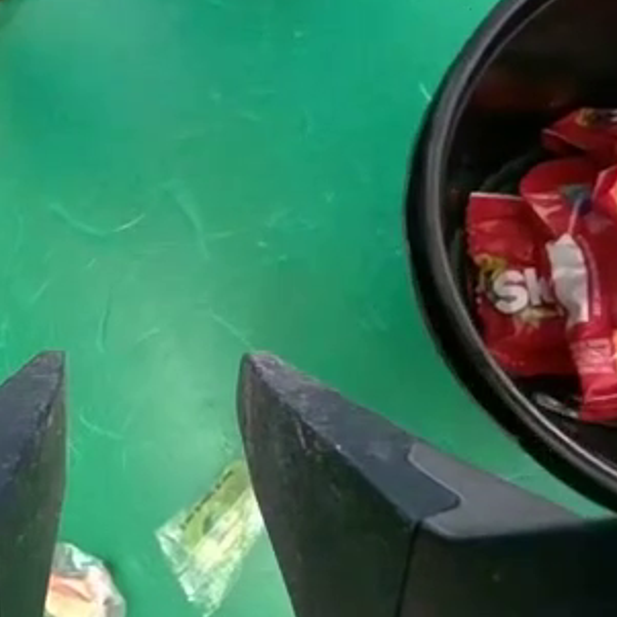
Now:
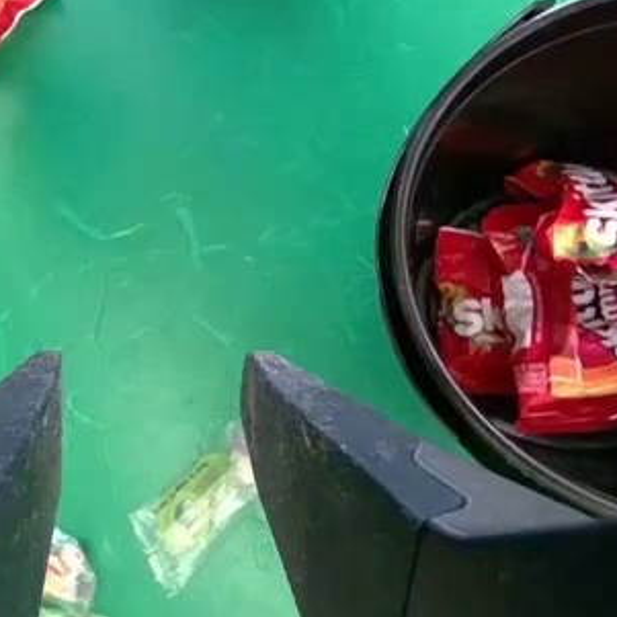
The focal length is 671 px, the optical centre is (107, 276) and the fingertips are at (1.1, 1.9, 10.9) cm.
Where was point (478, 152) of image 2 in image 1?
[510, 105]
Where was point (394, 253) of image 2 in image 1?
[427, 225]
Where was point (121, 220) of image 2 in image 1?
[120, 213]
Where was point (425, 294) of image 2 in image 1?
[459, 268]
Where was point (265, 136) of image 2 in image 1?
[266, 109]
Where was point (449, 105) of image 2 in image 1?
[483, 54]
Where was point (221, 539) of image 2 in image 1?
[254, 552]
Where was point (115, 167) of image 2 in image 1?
[107, 157]
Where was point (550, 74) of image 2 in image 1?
[589, 10]
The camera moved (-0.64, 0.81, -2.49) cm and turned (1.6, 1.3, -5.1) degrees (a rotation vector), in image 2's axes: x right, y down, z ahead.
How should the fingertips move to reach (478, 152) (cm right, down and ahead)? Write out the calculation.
Match in image 1: (510, 105)
Lens distortion: small
Without the rotation = (510, 105) rotated by (-1.6, -1.3, 5.1) degrees = (500, 162)
Disparity in x = 500 - 478 = 22 px
Pixels from centre = 500 - 107 = 393 px
Depth = (focal length * move right - pixels from centre * move ahead) / disparity = (671 * (-0.64) - 393 * (-2.49)) / 22 = (-429.44 - (-978.57)) / 22 = 549.13 / 22 = 25.0 cm
Right of the camera ~ 14.0 cm
Down from the camera ~ -4.6 cm
From the fingertips = (right, down, depth) - fingertips = (14.0, -4.6, 25.0) - (1.1, 1.9, 10.9) = (12.9, -6.5, 14.1) cm
Between the fingers? no
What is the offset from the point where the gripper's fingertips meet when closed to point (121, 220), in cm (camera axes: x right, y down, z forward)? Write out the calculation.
Match in image 1: (120, 213)
Lens distortion: small
Without the rotation = (120, 213) rotated by (-1.6, -1.3, 5.1) degrees = (109, 233)
Disparity in y = 233 - 220 = 13 px
Pixels from centre = 233 - 276 = -43 px
Depth = (focal length * move down - pixels from centre * move ahead) / disparity = (671 * 0.81 - (-43) * (-2.49)) / 13 = (543.51 - 107.07) / 13 = 436.44 / 13 = 33.6 cm
Right of the camera = (x - centre x) * depth / focal length = (121 - 107) * 33.6 / 671 = 0.7 cm
Down from the camera = (y - centre y) * depth / focal length = (220 - 276) * 33.6 / 671 = -2.8 cm
From the fingertips = (right, down, depth) - fingertips = (0.7, -2.8, 33.6) - (1.1, 1.9, 10.9) = (-0.4, -4.7, 22.7) cm
Between the fingers? no
